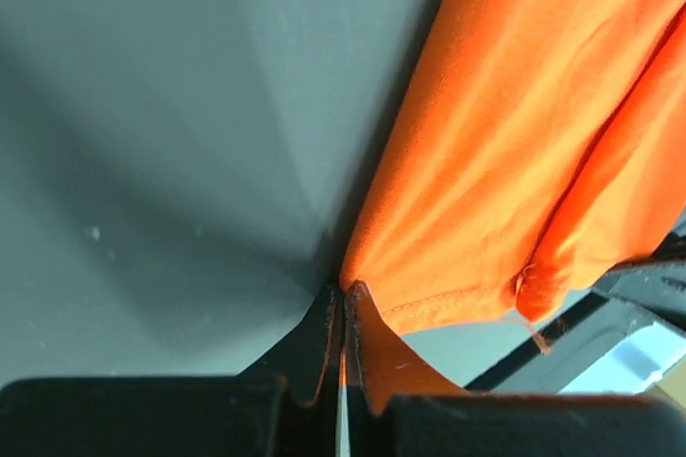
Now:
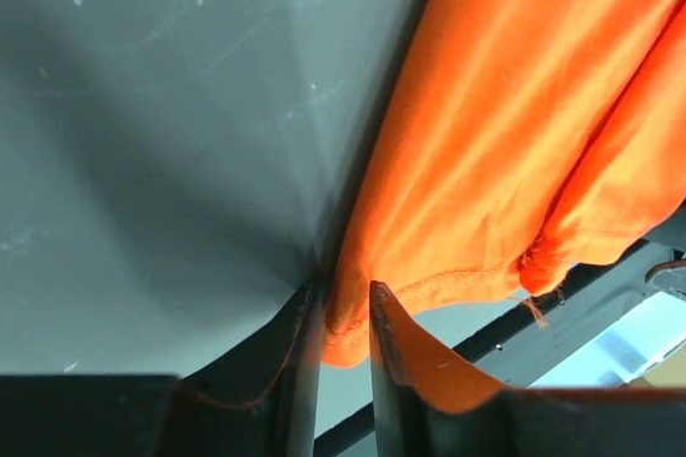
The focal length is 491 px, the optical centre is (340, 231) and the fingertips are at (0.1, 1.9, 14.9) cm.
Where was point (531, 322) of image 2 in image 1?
[538, 352]
